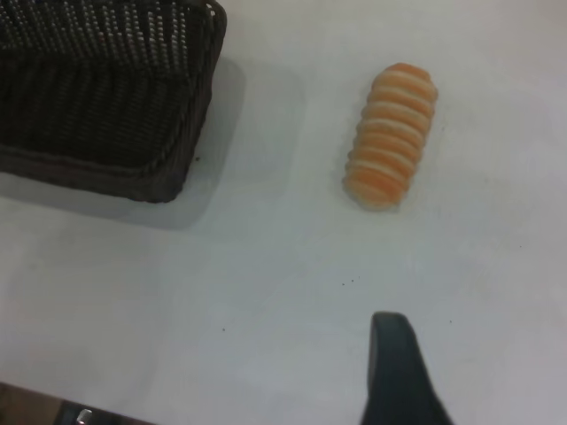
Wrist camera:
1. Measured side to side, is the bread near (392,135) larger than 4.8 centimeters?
yep
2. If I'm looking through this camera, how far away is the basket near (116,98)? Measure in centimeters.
around 56.6 centimeters
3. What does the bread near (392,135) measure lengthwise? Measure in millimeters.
around 145 millimeters
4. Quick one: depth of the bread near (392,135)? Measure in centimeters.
around 48.0 centimeters
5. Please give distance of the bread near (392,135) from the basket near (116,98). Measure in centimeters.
around 28.8 centimeters
